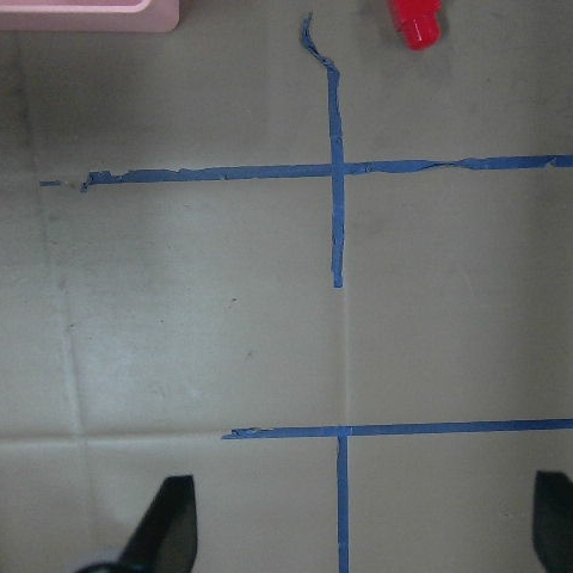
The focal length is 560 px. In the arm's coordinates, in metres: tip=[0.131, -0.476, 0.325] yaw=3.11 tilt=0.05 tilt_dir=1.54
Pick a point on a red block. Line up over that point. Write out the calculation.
Red block: pixel (414, 20)
Spot straight below the gripper: (334, 290)
Gap right in the picture ≈ 0.062 m
Gap up in the picture ≈ 0.209 m
Picture right, in the arm's axes = (cos(yaw), sin(yaw)) = (cos(3.11), sin(3.11)) = (-1.000, 0.032)
Picture up, in the arm's axes = (-sin(yaw), cos(yaw)) = (-0.032, -1.000)
Move = gap right * picture right + gap up * picture up = 0.062 * (-1.000, 0.032) + 0.209 * (-0.032, -1.000) = (-0.069, -0.207) m
Goal = tip + move = (0.131, -0.476) + (-0.069, -0.207) = (0.062, -0.683) m
Distance to move = sqrt((-0.069)^2 + (-0.207)^2) = 0.218 m
Lined up before moving (within 0.02 m)? 0.218 >= 0.02, so no
